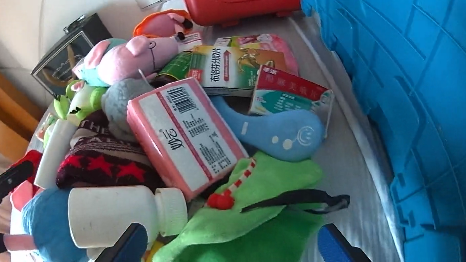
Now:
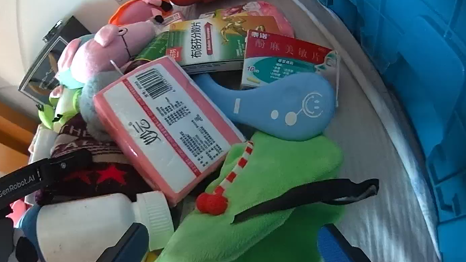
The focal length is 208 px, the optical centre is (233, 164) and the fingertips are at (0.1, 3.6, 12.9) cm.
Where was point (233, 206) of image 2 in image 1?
[239, 204]
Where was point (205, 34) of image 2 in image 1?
[224, 61]
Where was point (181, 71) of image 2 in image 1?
[204, 92]
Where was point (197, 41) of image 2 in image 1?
[216, 67]
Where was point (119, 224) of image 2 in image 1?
[147, 211]
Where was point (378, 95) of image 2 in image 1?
[362, 130]
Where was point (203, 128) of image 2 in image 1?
[217, 143]
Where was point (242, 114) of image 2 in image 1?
[248, 135]
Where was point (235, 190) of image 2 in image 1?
[240, 193]
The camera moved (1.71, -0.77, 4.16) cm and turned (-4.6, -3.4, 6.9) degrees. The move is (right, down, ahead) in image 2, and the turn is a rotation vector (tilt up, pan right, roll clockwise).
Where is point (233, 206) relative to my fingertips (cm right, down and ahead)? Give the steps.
In image 1: (239, 204)
Lens distortion: small
Without the rotation = (239, 204) rotated by (4.6, 3.4, -6.9) degrees = (255, 185)
Disparity in x = 255 − 233 = 22 px
Pixels from centre = 255 − 233 = 22 px
Depth = (focal length × move right − pixels from centre × move ahead) ÷ disparity = (208 × 1.71 − 22 × 4.16) ÷ 22 = (355.68 − 91.52) ÷ 22 = 264.16 ÷ 22 = 12.0 cm
Right of the camera = (x − centre x) × depth ÷ focal length = (233 − 233) × 12.0 ÷ 208 = 0.0 cm
Down from the camera = (y − centre y) × depth ÷ focal length = (206 − 164) × 12.0 ÷ 208 = 2.4 cm
Offset = (right, down, depth) − fingertips = (0.0, 2.4, 12.0) − (0.1, 3.6, 12.9) = (-0.1, -1.2, -0.9) cm
Between the fingers? maybe
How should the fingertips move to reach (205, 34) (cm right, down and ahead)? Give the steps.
In image 1: (224, 61)
Lens distortion: too large to triangulate
Depth ≈ 21.0 cm
Right of the camera ≈ -3.2 cm
Down from the camera ≈ -15.4 cm
Offset = (right, down, depth) − fingertips = (-3.2, -15.4, 21.0) − (0.1, 3.6, 12.9) = (-3.3, -19.0, 8.1) cm
Between the fingers? no
